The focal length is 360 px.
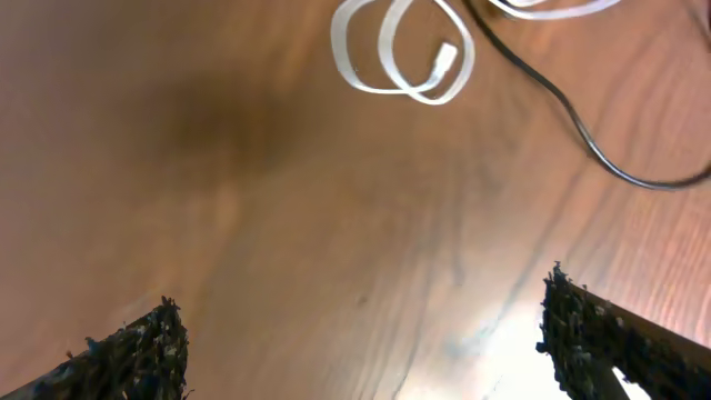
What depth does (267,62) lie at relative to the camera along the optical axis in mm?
278

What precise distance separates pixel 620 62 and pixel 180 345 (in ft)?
1.12

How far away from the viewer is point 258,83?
0.28 metres

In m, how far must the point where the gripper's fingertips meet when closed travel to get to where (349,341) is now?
0.18

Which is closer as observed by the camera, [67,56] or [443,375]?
[443,375]

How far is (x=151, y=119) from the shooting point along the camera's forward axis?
276 millimetres

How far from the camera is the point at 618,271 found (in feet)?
0.86

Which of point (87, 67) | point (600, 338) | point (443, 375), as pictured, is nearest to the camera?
point (600, 338)

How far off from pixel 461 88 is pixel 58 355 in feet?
1.19

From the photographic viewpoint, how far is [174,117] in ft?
0.91

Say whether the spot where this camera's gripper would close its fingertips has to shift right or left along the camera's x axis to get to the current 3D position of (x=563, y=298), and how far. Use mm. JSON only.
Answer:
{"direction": "right", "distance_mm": 51}

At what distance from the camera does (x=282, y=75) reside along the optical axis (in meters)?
0.28

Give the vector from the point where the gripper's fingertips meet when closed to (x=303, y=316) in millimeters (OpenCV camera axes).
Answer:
(-35, 52, 170)

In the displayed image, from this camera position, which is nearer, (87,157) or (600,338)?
(600,338)

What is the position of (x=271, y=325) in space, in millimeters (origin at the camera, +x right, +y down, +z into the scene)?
(-59, 93, 264)

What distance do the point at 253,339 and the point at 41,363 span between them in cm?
15.9

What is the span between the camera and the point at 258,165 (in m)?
0.27

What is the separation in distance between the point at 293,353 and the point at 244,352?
0.118ft

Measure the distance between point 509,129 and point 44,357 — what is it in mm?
386

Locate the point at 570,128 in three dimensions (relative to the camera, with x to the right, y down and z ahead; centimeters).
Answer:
(16.5, -5.3, 27.1)

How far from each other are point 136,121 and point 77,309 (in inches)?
5.82

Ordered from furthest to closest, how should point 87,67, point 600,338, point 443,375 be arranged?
point 87,67 → point 443,375 → point 600,338

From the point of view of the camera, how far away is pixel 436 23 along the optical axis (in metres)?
0.28

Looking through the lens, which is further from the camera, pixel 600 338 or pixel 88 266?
pixel 88 266

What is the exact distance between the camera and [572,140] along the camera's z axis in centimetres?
27.1

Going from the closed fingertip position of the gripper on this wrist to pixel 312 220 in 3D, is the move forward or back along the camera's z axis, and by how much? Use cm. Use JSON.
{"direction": "forward", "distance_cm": 17.4}

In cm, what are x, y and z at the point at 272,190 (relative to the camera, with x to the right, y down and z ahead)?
(-6.0, -0.6, 27.1)
